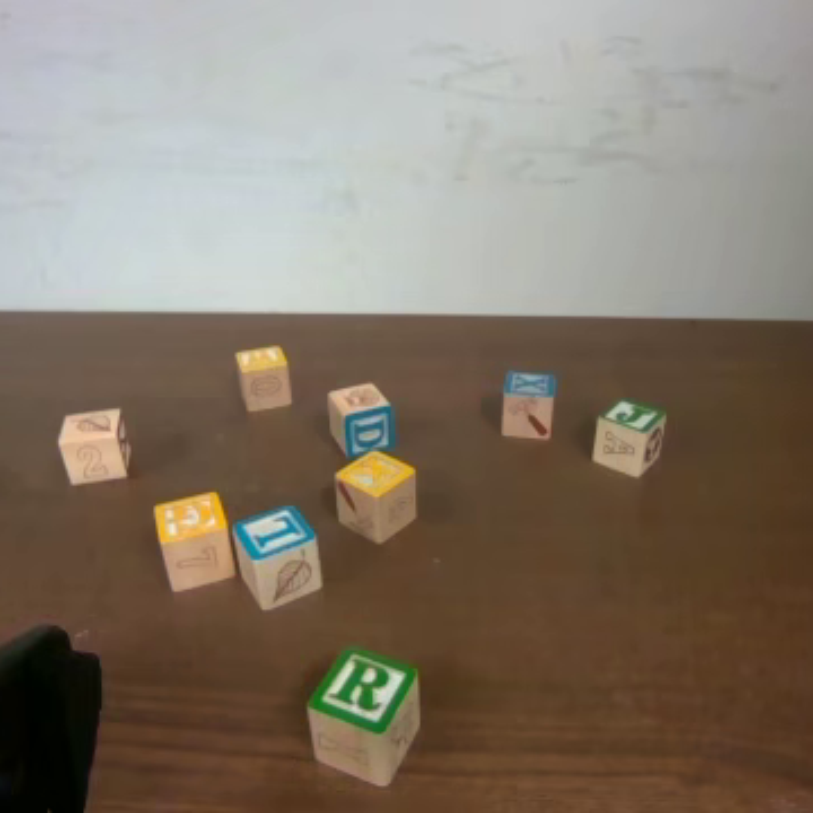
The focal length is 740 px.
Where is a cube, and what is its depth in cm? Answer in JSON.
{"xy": [276, 545], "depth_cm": 32.6}
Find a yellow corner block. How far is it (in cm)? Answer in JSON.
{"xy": [186, 518], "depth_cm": 34.2}
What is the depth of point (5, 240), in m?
0.60
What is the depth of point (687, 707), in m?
0.29
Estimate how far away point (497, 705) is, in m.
0.29
